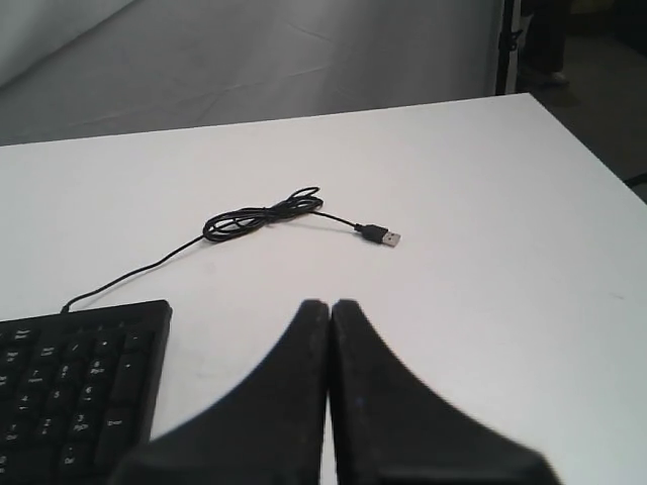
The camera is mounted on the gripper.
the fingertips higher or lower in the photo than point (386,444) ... higher
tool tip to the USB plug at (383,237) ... 0.317 m
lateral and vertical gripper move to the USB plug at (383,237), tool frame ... 0.055 m to the right, 0.090 m down
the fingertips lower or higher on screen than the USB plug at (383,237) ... lower
